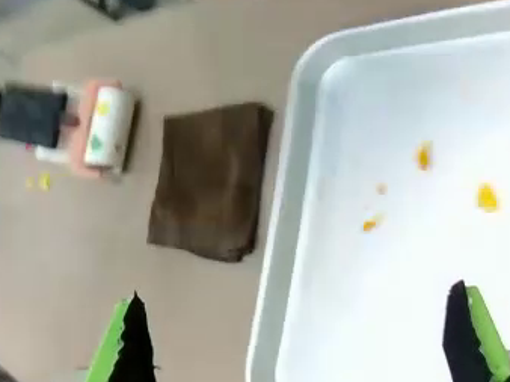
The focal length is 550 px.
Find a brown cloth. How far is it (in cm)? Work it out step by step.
Location: (213, 150)
Endpoints: (198, 254), (219, 107)
Size in pixels = sqrt((219 - 198)^2 + (254 - 107)^2) = 148 px
Physical size ≈ 16.0 cm
Depth = focal length * physical size / size in pixels = 550 * 16.0 / 148 = 59.5 cm
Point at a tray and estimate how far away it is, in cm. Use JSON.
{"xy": [507, 86], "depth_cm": 37.2}
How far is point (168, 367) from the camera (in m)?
0.56
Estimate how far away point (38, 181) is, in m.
0.90
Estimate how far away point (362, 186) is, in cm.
45.2
